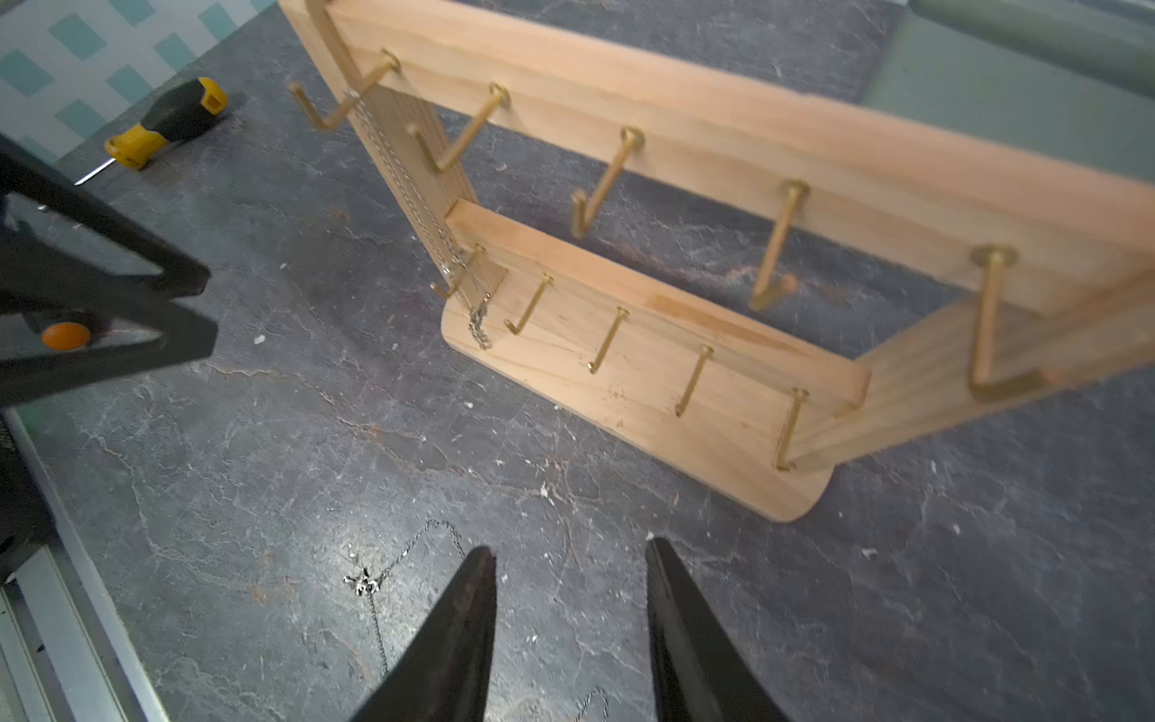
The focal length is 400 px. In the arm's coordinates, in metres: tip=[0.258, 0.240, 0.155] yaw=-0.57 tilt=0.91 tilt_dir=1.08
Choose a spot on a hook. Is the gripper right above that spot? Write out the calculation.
Hook: at (631, 136)
Going straight down, the gripper lands at: (595, 565)
Error right in the picture ~ 0.019 m
Error up in the picture ~ 0.094 m
Picture right, in the arm's axes = (cos(yaw), sin(yaw)) = (cos(-0.57), sin(-0.57)) = (0.842, -0.540)
Picture up, in the arm's axes = (-sin(yaw), cos(yaw)) = (0.540, 0.842)
Move = error right * picture right + error up * picture up = 0.019 * (0.842, -0.540) + 0.094 * (0.540, 0.842) = (0.067, 0.069) m
Goal = tip + move = (0.258, 0.240) + (0.067, 0.069) = (0.325, 0.309) m
Length of the move = sqrt(0.067**2 + 0.069**2) = 0.096 m
Lined up (within 0.02 m)? 0.096 >= 0.02, so no
